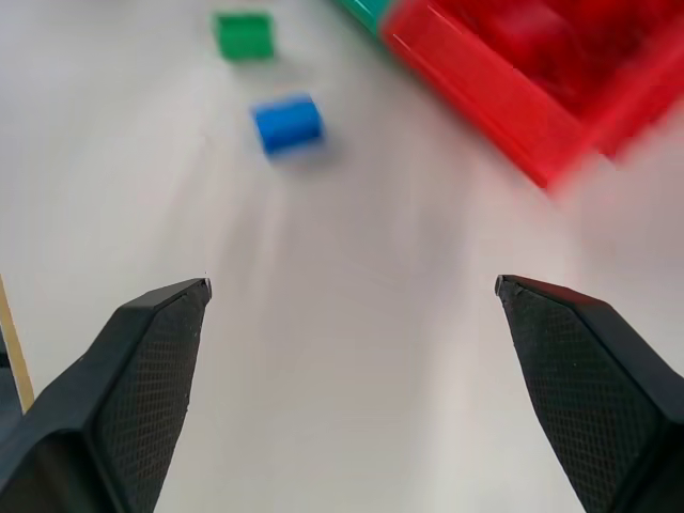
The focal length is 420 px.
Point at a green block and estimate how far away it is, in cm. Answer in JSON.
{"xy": [243, 34], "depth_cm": 23.6}
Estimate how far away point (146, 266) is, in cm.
20.1
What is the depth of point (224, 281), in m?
0.196
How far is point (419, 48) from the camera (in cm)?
21.1
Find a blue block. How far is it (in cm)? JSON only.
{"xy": [289, 123], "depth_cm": 21.5}
